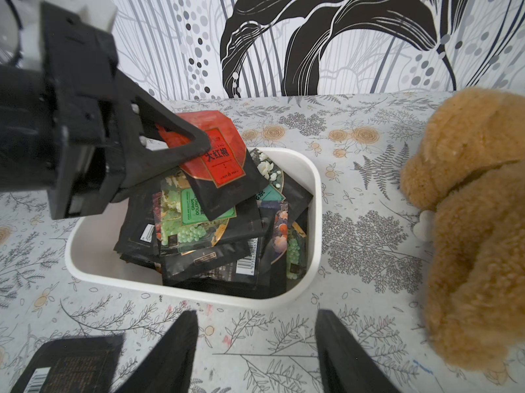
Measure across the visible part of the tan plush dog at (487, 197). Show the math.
True size ≈ 20.3 cm
Edge pixels: (487, 89), (487, 368)
Size in the image = 368 - 89 = 279 px
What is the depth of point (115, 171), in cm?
12.4
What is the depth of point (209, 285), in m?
0.198
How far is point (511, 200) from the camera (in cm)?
14.5
